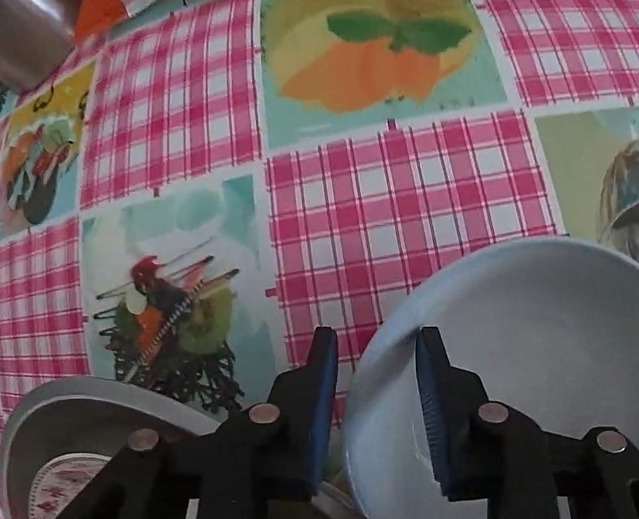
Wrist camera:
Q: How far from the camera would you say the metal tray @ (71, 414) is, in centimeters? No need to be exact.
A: 12
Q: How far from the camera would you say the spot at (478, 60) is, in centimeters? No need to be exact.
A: 16
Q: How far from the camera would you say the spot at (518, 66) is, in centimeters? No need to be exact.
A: 15
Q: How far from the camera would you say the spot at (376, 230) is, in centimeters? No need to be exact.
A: 16
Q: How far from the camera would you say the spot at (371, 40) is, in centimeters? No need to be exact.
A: 17
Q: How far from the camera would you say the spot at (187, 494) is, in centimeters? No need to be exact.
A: 8
